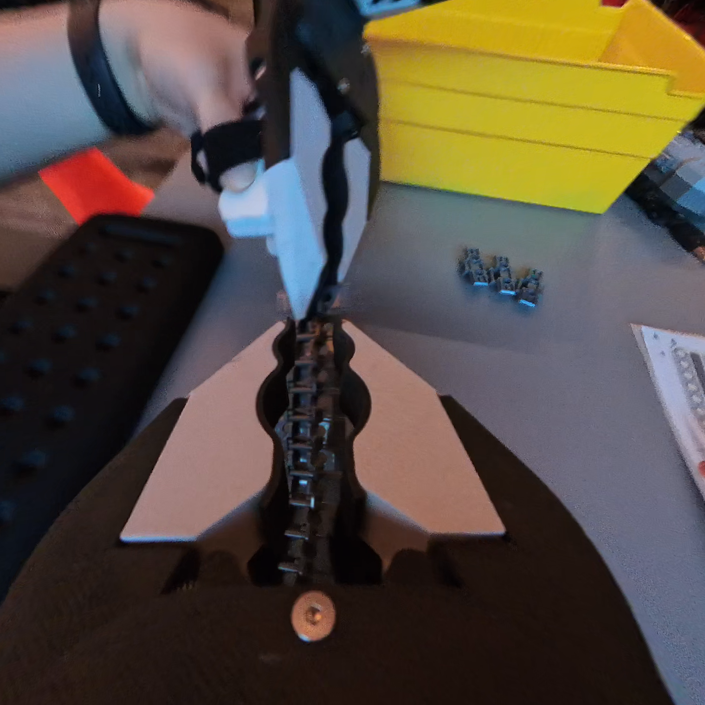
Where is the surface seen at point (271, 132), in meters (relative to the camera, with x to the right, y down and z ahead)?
(-0.034, -0.089, 0.151)

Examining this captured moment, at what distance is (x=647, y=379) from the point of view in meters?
0.235

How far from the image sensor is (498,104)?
0.275m

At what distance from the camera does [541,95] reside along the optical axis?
267mm

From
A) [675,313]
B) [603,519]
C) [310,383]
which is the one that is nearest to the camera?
[310,383]

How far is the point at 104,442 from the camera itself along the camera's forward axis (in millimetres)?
160

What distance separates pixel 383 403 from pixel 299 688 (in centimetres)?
5.9

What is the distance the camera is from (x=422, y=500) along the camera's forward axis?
71mm

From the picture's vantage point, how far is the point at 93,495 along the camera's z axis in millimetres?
66

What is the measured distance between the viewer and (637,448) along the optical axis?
0.676 feet

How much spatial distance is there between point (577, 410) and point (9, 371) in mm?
292

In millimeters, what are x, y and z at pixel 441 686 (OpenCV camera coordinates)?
(10, 39, 45)

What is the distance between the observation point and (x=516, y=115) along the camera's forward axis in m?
0.280

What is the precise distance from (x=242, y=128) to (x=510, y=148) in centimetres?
22.3

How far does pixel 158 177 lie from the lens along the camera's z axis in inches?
60.73

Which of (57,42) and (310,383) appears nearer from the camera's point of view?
(310,383)

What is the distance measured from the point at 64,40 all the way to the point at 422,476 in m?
0.284

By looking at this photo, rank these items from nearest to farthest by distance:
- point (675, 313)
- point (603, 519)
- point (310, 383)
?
1. point (310, 383)
2. point (603, 519)
3. point (675, 313)

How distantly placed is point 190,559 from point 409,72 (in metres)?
0.312

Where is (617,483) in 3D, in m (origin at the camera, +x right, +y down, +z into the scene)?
(0.126, 0.064, 0.193)

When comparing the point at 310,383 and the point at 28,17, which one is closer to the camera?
the point at 310,383

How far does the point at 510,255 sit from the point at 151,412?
26.8cm

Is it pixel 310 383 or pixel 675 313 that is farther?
pixel 675 313
